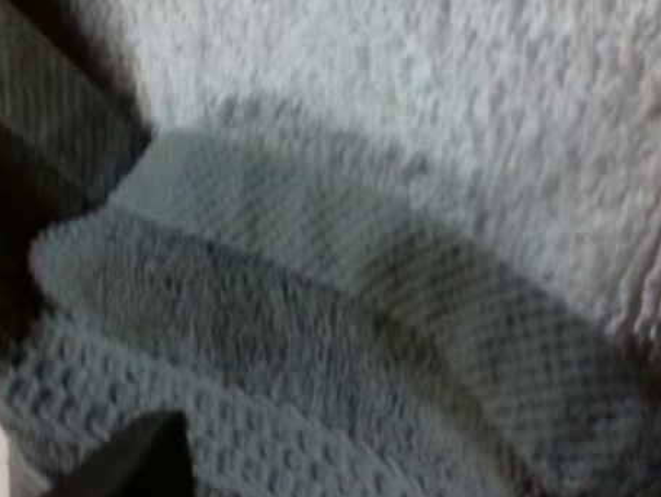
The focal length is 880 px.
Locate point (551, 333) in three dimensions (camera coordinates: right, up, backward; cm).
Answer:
(2.8, -1.1, -10.9)

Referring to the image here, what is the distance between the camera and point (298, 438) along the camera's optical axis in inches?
5.45

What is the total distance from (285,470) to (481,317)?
0.04m

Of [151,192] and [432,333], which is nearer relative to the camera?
[432,333]

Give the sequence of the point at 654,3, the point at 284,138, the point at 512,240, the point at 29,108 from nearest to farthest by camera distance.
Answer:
the point at 654,3 < the point at 512,240 < the point at 284,138 < the point at 29,108

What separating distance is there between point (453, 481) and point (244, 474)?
0.123ft

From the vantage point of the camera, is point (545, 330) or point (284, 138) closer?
point (545, 330)

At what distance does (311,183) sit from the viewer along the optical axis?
0.451ft

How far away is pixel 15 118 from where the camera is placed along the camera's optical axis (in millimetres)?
172

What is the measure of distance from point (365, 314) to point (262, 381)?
2.3cm

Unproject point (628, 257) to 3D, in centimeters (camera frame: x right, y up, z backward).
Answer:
(3.7, -0.1, -10.8)

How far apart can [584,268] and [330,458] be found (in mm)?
49

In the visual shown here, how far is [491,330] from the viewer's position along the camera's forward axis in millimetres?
115

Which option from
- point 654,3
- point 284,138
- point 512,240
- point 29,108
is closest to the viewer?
point 654,3

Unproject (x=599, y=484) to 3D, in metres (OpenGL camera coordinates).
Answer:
(0.031, -0.027, -0.102)

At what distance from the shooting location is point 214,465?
0.14m

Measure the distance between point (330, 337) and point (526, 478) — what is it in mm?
38

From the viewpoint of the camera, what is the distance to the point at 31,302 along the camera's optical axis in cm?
17.4

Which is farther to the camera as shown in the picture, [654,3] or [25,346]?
[25,346]

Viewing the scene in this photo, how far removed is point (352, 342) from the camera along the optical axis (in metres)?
0.13

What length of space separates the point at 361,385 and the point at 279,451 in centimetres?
1.9

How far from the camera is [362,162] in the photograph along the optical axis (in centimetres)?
13.7

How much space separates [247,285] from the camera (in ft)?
0.47
